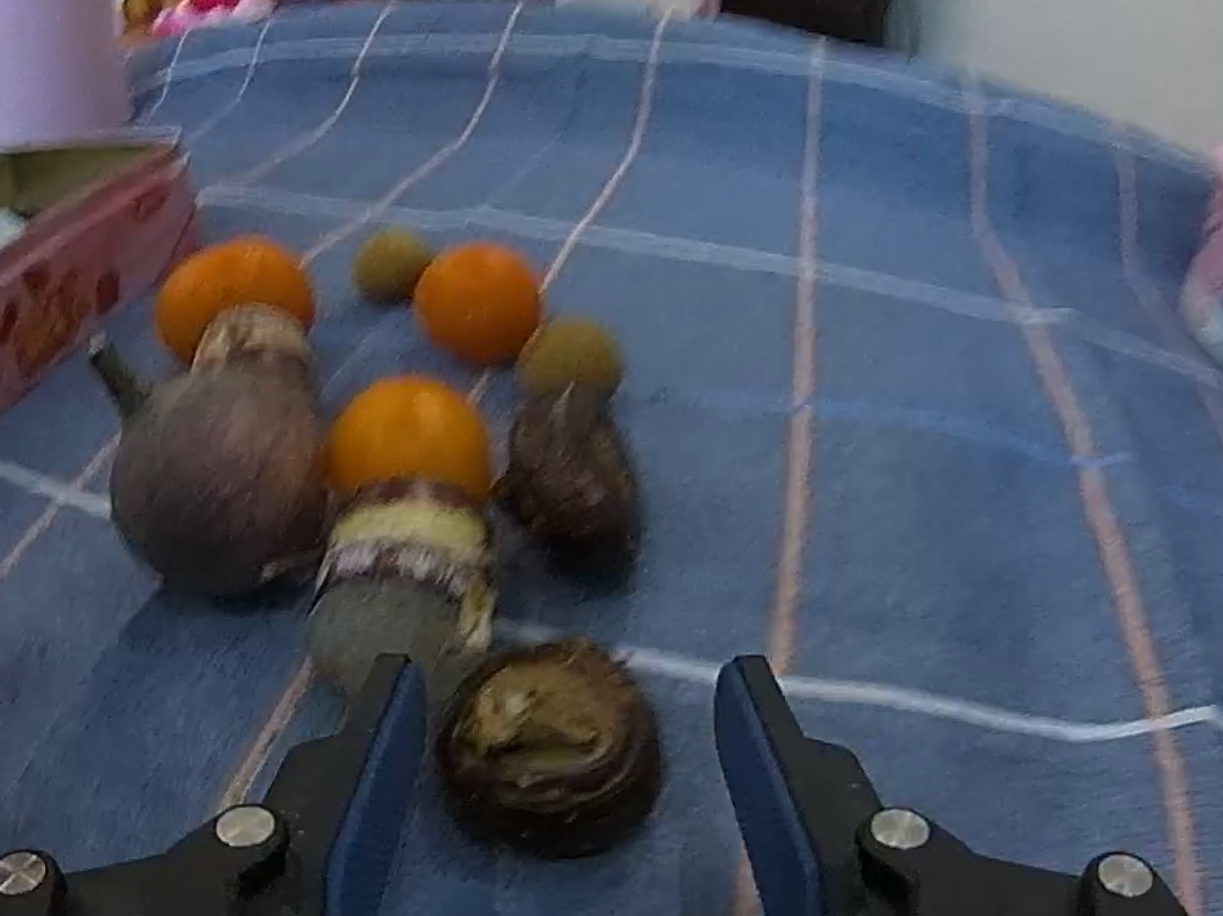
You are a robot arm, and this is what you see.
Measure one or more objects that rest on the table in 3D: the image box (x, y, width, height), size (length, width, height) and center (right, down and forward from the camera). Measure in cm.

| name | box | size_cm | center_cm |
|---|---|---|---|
| dark brown tuber | [436, 639, 228, 218] | [3.3, 2.8, 2.4] | [-1.0, 4.8, 11.8] |
| dark brown tuber | [496, 385, 146, 190] | [3.4, 2.5, 2.7] | [-1.0, 1.0, 16.1] |

